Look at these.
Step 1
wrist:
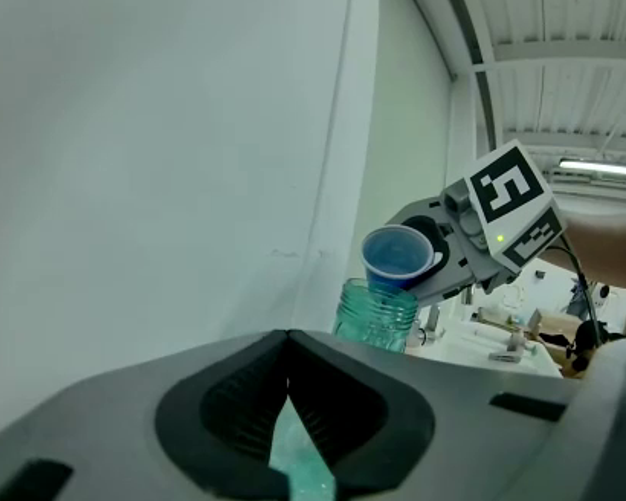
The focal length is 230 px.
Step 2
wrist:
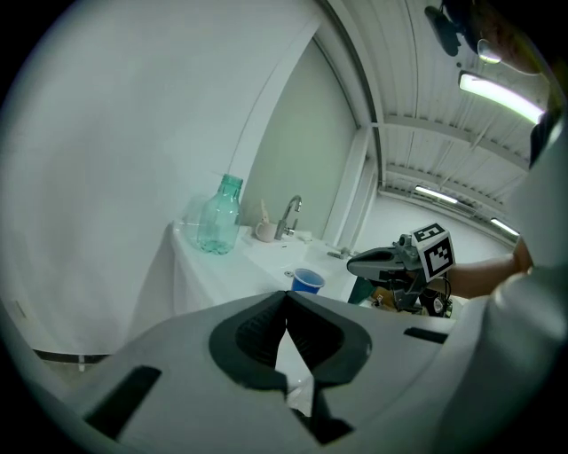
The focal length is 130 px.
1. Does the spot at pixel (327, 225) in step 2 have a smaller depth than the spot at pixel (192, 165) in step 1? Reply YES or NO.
NO.
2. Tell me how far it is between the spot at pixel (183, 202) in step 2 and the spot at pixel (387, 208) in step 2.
Approx. 463 centimeters.
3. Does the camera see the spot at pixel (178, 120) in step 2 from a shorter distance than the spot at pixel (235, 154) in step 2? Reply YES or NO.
YES.
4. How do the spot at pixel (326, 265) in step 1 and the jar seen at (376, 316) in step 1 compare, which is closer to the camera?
The jar seen at (376, 316) in step 1.
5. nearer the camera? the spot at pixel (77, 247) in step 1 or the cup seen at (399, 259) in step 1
The spot at pixel (77, 247) in step 1.
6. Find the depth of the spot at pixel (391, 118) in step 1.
Approx. 70 centimeters.
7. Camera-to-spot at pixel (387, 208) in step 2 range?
Approx. 344 centimeters.
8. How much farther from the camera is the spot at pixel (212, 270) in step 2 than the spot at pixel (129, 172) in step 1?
17 centimeters.
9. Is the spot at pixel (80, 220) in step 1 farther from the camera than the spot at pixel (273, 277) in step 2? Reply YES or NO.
NO.
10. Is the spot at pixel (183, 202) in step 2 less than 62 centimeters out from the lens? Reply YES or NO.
YES.
